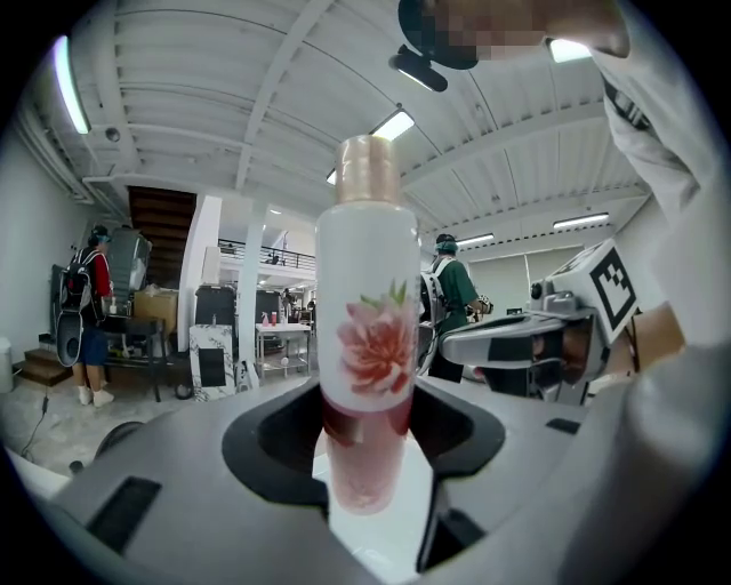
Input: Distance of the spot at pixel (490, 275) from the lens? Use metres. Roughly is fine. Number only.
Output: 4.4
Input: Distance of the spot at pixel (289, 192) from the lens? Use metres. Roughly is fine. Number only.
Output: 2.6
Input: Distance of the spot at pixel (294, 206) from the lens? Use metres. Roughly is fine. Number only.
Output: 2.7
Input: Distance of the spot at pixel (499, 295) from the lens? Use metres. Roughly is fine. Number only.
Output: 4.2
Input: Distance of the spot at pixel (250, 264) from the lens? Use metres. Roughly is fine. Number only.
Output: 2.2
Input: Distance of the spot at pixel (294, 167) from the lens? Use metres. Roughly is fine. Number only.
Output: 2.0
Input: Estimate how far from the lens the spot at pixel (323, 183) is. Use metres. Roughly is fine. Number only.
Output: 2.4
